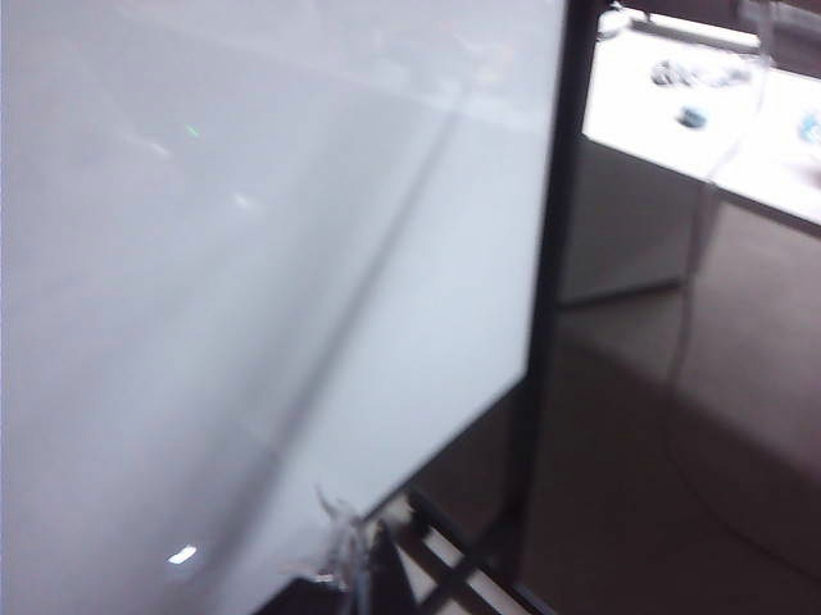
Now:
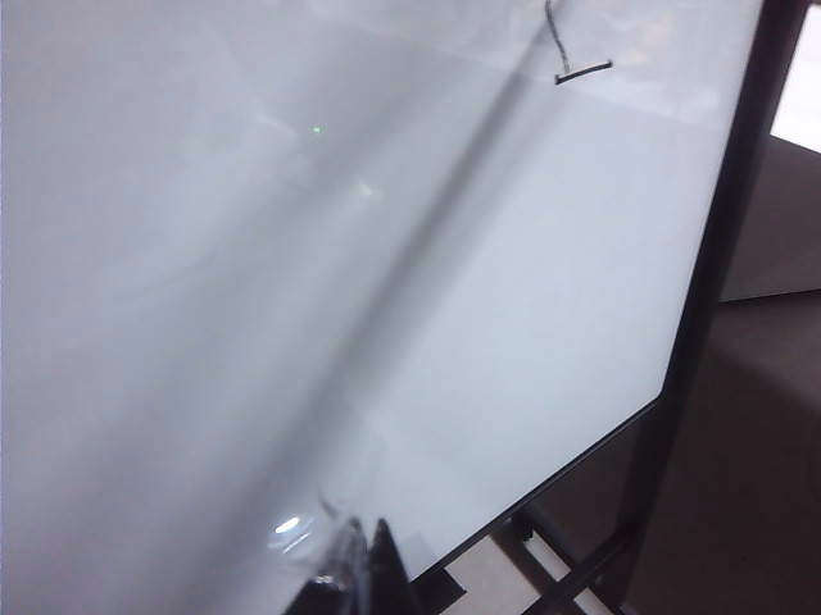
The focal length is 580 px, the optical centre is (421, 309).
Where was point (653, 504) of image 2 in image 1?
[530, 480]
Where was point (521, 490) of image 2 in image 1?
[403, 469]
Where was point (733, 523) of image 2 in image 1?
[607, 496]
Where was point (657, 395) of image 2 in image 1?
[520, 376]
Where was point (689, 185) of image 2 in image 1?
[520, 180]
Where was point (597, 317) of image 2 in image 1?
[454, 300]
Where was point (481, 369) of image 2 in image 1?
[352, 350]
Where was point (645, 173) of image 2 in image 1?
[480, 169]
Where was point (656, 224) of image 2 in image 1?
[496, 215]
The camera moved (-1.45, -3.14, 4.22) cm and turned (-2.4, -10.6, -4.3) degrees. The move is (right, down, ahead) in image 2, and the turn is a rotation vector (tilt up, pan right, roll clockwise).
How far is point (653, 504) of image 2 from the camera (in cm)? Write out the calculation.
Match in image 1: (530, 480)
Lens distortion: small
With the camera's turn undone = (530, 480) rotated by (2.4, 10.6, 4.3) degrees = (631, 474)
Shift in y = 474 - 504 = -30 px
Pixels from centre = 474 - 309 = 165 px
Depth = (focal length · move down - pixels from centre · move ahead) / shift = (580 · (-3.14) - 165 · 4.22) / (-30) = (-1821.2 - 696.3) / (-30) = -2517.5 / (-30) = 83.9 cm
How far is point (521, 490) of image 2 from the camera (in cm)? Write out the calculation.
Match in image 1: (403, 469)
Lens distortion: small
With the camera's turn undone = (403, 469) rotated by (2.4, 10.6, 4.3) degrees = (499, 447)
Shift in y = 447 - 490 = -43 px
Pixels from centre = 447 - 309 = 138 px
Depth = (focal length · move down - pixels from centre · move ahead) / shift = (580 · (-3.14) - 138 · 4.22) / (-43) = (-1821.2 - 582.36) / (-43) = -2403.56 / (-43) = 55.9 cm
